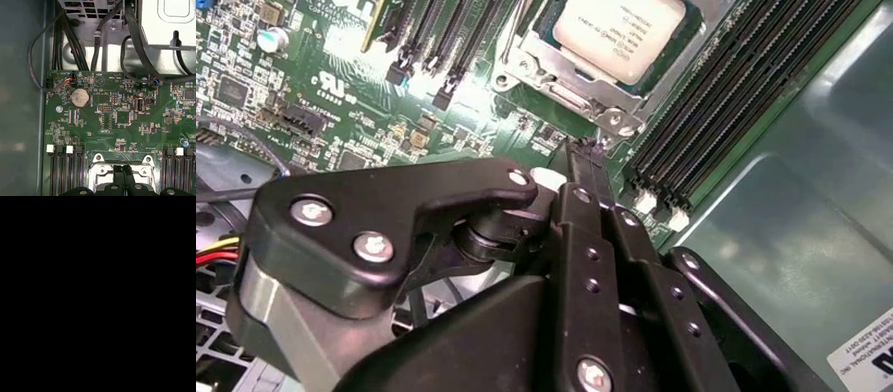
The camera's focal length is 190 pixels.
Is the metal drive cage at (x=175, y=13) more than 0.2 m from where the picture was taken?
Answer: no
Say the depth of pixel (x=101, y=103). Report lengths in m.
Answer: 0.210
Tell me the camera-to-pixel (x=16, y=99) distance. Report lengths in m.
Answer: 0.157
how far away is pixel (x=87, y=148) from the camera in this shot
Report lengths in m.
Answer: 0.211
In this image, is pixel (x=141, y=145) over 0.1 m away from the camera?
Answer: yes
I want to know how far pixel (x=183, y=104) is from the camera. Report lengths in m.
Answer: 0.202
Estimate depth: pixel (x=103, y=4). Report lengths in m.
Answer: 0.182
